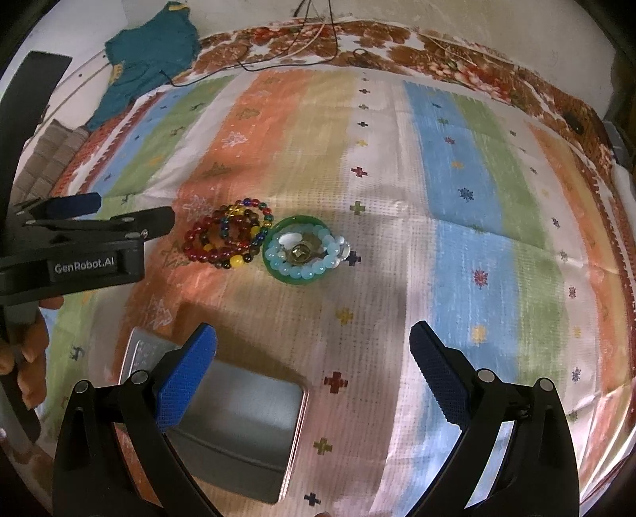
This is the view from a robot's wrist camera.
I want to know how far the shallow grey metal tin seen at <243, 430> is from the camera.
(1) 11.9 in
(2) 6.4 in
2
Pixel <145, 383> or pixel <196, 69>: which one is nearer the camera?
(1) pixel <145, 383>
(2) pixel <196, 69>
1
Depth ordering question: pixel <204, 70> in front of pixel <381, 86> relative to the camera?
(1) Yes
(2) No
2
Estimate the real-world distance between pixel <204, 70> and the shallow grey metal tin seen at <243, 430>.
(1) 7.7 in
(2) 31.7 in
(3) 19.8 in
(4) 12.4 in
2
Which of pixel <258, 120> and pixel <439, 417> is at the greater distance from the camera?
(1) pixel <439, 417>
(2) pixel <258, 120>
2
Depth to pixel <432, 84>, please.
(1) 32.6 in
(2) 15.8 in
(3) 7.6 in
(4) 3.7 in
2
